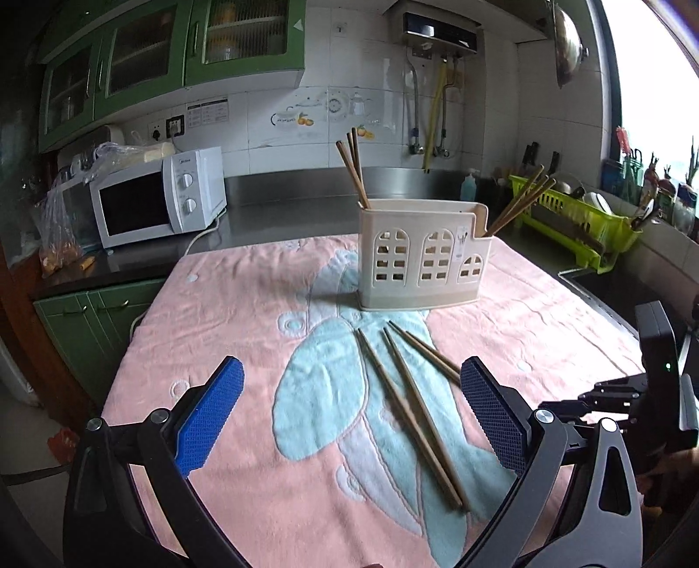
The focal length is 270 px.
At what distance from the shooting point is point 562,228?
608 millimetres

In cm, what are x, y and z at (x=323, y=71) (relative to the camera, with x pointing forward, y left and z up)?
(83.6, 11.6, 84.8)

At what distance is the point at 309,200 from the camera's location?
3.391 feet

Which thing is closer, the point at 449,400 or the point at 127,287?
the point at 449,400

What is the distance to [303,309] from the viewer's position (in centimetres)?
37.6

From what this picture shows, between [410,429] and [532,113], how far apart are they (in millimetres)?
1352

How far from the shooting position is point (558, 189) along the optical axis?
2.190 ft

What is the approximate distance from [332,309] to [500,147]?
3.814ft

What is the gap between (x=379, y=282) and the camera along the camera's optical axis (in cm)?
35.6

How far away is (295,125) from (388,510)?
1.148 m

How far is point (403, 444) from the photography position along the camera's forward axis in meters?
0.205

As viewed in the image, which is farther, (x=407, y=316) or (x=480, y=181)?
(x=480, y=181)

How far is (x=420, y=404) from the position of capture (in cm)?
23.7

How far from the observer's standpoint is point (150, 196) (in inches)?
23.78

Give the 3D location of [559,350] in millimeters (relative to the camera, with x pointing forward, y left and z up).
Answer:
(288, -292, -95)

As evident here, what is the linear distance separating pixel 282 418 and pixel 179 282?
363 mm

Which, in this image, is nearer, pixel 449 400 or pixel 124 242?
pixel 449 400
